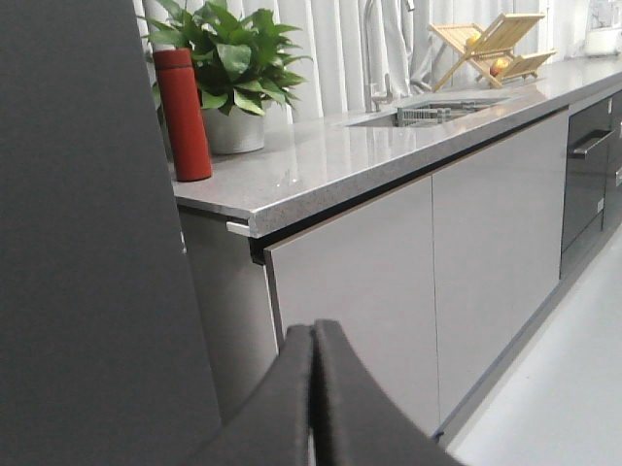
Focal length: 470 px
> Is the dish rack at pixel (496,44) farther from or closer to the camera than the plant? State which.
farther
> Looking through the camera, how would the dish rack at pixel (496,44) have to move, left/right, up/down and forward/back, to end up at the red bottle at pixel (173,63)? Give it in millimeters.
left: 1011; down: 484; back: 1209
> width of the red bottle less than 100 millimetres? True or false?
true
> For the faucet to reach the red bottle, which depth direction relative to the camera is needed: farther or closer?
closer
> Horizontally in the photo, is the path from the plant to the faucet to the right or to the left?
right
